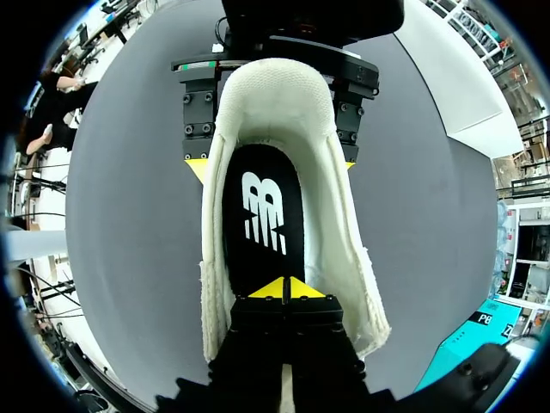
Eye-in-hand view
**what is distance of the point at (371, 73) to the camera
Tell me briefly.**
Maybe 0.08 m.

**what is distance of the point at (187, 133) to the camera
Tell me briefly.**
Maybe 0.09 m.

**what is distance of the point at (379, 150) to the camera
Tell me briefly.**
Maybe 0.18 m.

**what is distance of the point at (296, 136) to the camera
Tell me briefly.**
Maybe 0.09 m.

**what is distance of the point at (405, 298) to the camera
Tell me briefly.**
Maybe 0.18 m.

